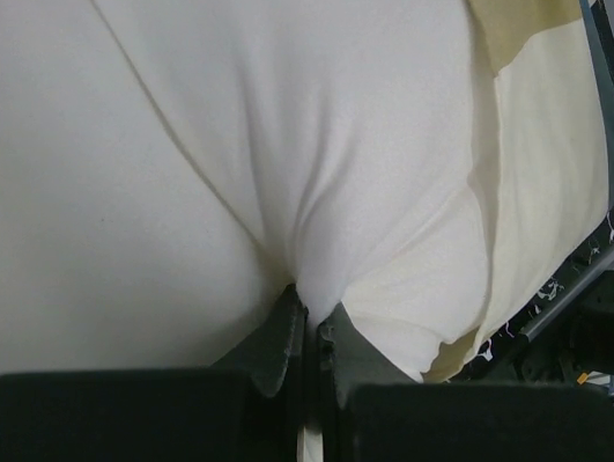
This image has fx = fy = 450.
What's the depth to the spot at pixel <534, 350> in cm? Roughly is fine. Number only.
44
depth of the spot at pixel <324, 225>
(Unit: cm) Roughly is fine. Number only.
15
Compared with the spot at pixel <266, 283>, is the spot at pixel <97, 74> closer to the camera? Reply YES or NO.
YES
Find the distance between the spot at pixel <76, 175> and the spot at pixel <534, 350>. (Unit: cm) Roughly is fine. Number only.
44
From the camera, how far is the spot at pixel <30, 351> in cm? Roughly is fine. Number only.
13
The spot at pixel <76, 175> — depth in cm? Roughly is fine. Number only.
13
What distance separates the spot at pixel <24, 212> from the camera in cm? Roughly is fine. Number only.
12
